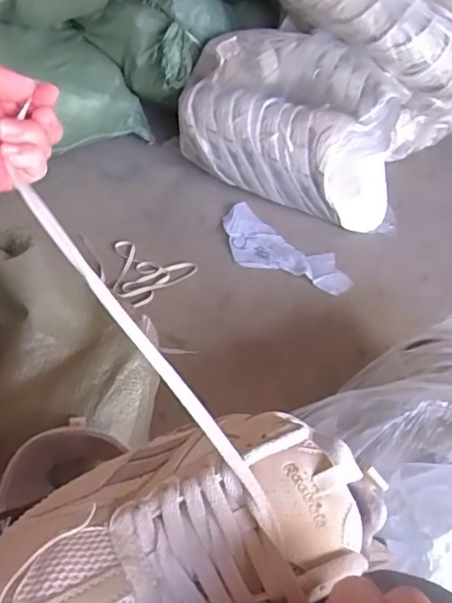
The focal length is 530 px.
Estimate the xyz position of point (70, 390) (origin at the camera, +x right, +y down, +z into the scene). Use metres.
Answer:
(-0.164, 0.094, 0.572)

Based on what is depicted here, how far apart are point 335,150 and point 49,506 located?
0.83 meters

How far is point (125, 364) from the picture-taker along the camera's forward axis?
58.9 cm

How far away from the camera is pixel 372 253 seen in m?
1.02

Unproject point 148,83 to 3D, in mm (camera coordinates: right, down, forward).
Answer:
(-183, -520, 1266)

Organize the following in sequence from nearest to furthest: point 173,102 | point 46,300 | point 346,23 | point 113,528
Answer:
point 113,528 < point 46,300 < point 346,23 < point 173,102

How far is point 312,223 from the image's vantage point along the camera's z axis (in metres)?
1.07

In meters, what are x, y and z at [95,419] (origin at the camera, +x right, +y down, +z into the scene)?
(-0.137, 0.124, 0.569)

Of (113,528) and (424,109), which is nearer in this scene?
(113,528)

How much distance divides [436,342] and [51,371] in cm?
47.4

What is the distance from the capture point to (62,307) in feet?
2.12

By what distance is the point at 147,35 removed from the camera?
1.19 meters

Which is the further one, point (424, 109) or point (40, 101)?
point (424, 109)

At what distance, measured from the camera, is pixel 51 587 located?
228mm

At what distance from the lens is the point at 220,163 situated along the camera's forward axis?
112.2 cm

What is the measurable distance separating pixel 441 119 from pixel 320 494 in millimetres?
1090

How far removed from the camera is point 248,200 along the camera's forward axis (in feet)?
3.71

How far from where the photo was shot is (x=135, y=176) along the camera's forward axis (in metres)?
1.20

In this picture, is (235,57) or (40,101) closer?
(40,101)

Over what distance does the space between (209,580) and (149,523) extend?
37 mm

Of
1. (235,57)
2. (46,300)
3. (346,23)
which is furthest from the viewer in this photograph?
(235,57)

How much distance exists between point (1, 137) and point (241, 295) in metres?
0.63

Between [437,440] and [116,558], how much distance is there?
400 millimetres
